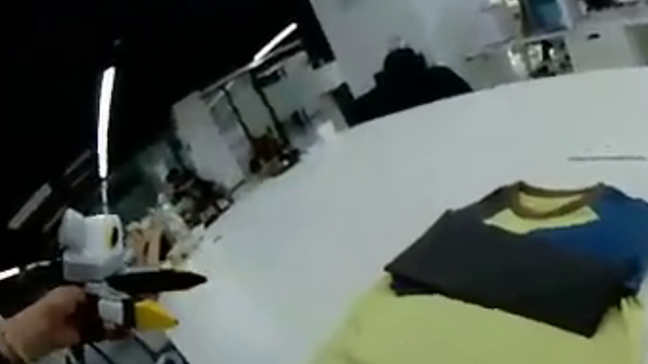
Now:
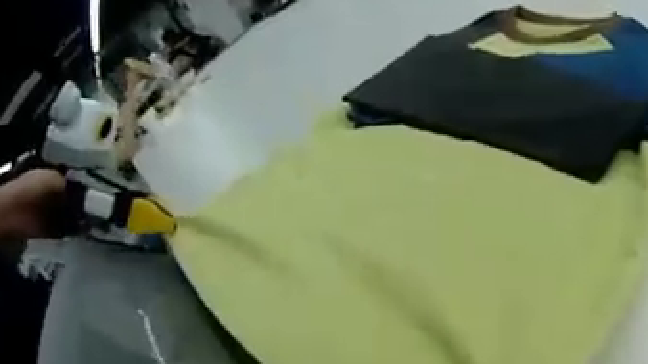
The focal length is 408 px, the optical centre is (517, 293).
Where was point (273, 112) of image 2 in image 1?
[299, 288]
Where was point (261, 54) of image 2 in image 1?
[275, 218]
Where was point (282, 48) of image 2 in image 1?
[296, 216]
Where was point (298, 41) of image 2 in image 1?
[310, 210]
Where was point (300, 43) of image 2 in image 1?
[312, 213]
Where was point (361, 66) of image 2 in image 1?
[376, 250]
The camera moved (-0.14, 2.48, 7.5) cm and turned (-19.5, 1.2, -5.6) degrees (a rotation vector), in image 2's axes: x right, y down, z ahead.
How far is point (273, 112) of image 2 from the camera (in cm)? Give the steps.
Same point in image 1: (299, 288)
Lens distortion: too large to triangulate
Estimated depth ≈ 46.6 cm
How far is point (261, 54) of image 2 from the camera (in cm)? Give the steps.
Same point in image 1: (275, 218)
Lens distortion: too large to triangulate
Estimated depth ≈ 73.3 cm
